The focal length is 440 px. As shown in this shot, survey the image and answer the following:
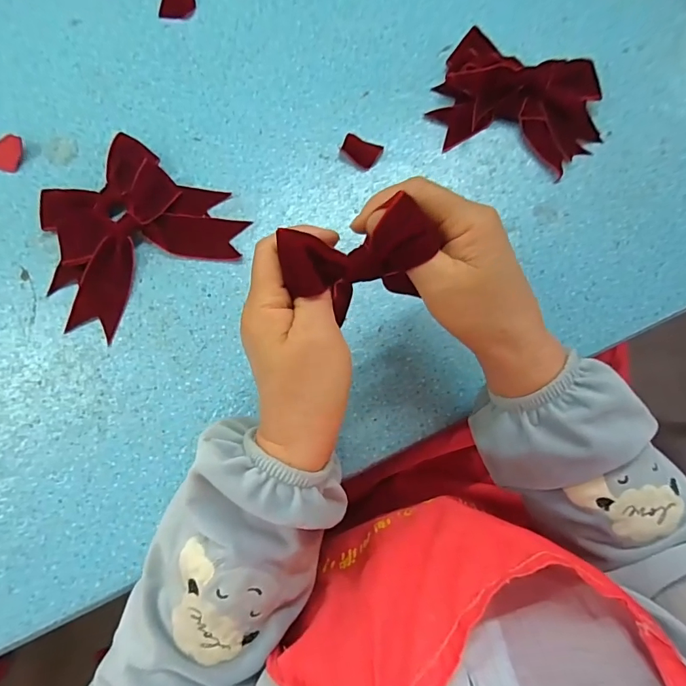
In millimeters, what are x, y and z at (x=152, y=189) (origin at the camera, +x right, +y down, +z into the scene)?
(-160, -129, 374)

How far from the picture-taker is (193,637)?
244 millimetres

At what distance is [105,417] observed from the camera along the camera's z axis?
0.35m

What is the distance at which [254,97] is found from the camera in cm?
41.3

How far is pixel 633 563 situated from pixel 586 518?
3.7cm

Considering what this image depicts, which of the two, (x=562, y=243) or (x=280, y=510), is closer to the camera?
(x=280, y=510)

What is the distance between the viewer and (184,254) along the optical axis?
380 millimetres

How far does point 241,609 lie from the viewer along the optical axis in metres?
0.25

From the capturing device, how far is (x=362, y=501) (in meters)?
0.43

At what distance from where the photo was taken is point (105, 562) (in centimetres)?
33.2

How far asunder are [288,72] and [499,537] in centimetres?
42.2

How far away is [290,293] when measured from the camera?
248 mm

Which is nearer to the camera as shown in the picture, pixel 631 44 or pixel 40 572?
pixel 40 572

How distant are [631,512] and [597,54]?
408 millimetres

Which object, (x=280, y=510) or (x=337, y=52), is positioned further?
(x=337, y=52)

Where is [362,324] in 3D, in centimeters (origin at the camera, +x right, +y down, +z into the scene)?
(1.6, -1.5, 36.8)

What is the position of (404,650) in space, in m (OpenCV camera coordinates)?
(0.030, 0.149, 0.215)

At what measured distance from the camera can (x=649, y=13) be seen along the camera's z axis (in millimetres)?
427

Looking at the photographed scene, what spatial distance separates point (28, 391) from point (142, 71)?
306mm

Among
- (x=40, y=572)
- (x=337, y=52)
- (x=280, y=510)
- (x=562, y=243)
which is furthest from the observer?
(x=337, y=52)

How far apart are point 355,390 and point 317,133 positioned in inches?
9.29

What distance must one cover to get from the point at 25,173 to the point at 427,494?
0.47 meters

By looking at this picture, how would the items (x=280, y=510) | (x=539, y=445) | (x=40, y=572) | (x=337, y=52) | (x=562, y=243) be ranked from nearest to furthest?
(x=280, y=510) < (x=539, y=445) < (x=40, y=572) < (x=562, y=243) < (x=337, y=52)
